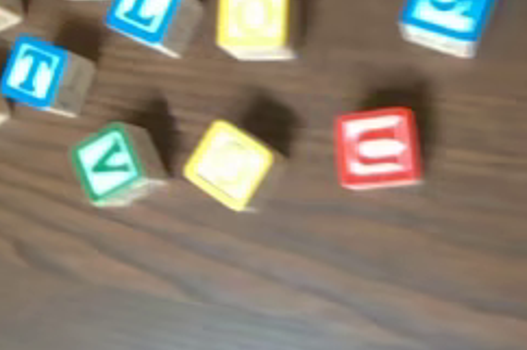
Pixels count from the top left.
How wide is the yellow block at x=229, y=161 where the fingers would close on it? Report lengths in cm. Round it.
3 centimeters
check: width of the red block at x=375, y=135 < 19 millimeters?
nope
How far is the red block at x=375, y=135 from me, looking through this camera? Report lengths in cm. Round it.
29 centimeters
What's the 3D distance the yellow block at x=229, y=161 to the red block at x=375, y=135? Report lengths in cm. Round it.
6 centimeters
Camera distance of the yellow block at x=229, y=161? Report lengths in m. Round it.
0.31 meters
